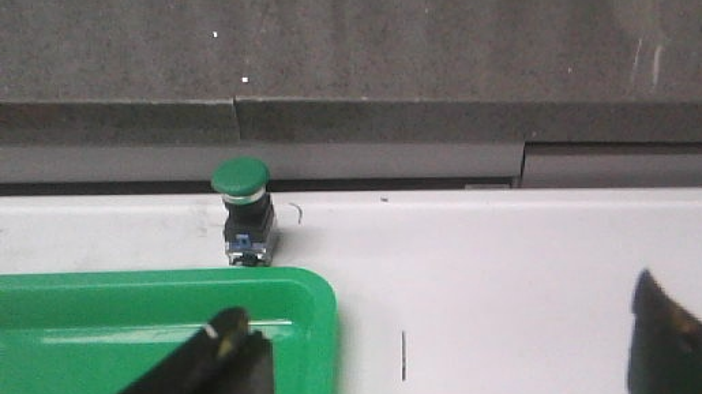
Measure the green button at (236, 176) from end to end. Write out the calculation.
Physical size ≈ 3.7 cm
Endpoints: (213, 176), (269, 176)
Size in the image = 269 - 213 = 56 px
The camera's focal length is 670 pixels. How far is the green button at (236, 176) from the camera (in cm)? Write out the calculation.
Distance from the camera = focal length * physical size / size in the image = 670 * 3.7 / 56 = 44.3 cm
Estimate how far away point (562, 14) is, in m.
0.644
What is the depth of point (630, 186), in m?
0.586
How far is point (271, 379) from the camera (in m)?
0.121
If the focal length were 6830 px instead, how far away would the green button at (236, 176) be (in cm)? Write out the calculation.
Distance from the camera = focal length * physical size / size in the image = 6830 * 3.7 / 56 = 451.3 cm
